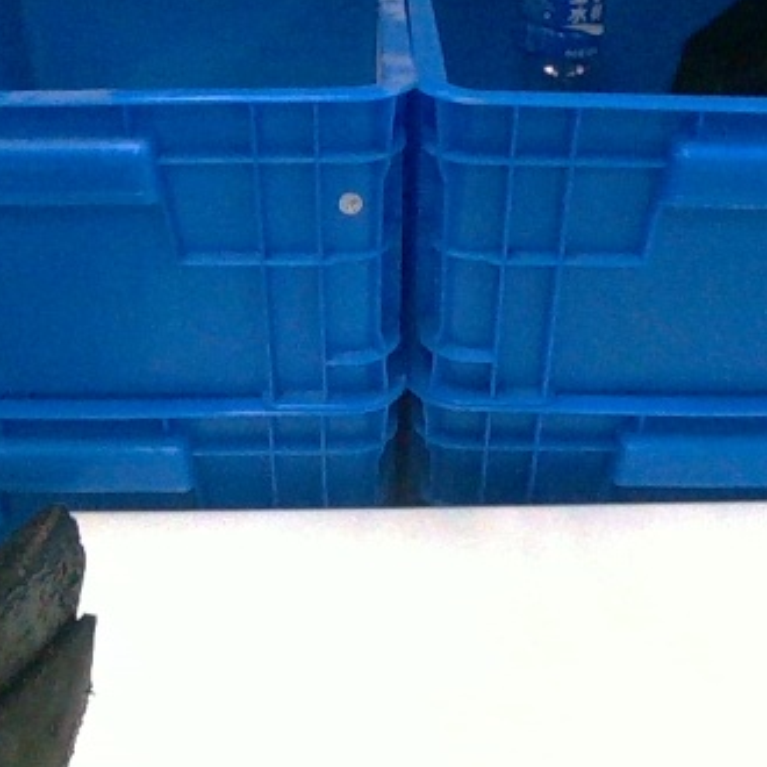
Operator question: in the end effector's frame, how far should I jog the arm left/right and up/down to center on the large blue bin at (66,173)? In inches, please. Left 5.6 in, then down 2.8 in
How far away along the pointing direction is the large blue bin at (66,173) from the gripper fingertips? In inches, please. Roughly 11.3 in
